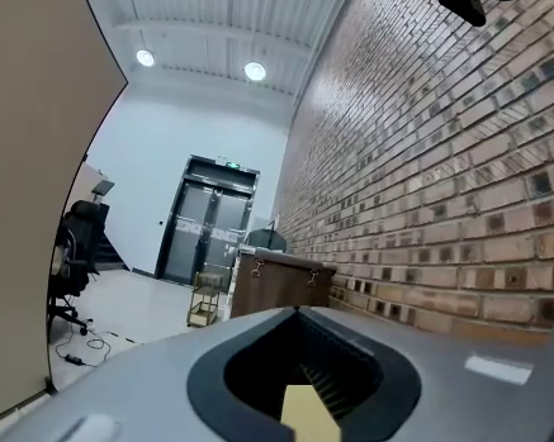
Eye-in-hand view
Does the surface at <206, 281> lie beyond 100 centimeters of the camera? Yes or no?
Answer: yes
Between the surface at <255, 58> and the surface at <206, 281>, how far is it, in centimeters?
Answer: around 535.2 centimeters
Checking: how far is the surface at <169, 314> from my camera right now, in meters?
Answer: around 2.367 meters
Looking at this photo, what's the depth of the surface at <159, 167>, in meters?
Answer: around 4.320 meters
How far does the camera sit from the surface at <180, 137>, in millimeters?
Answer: around 4523 millimeters
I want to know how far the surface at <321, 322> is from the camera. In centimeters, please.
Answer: around 9.1 centimeters
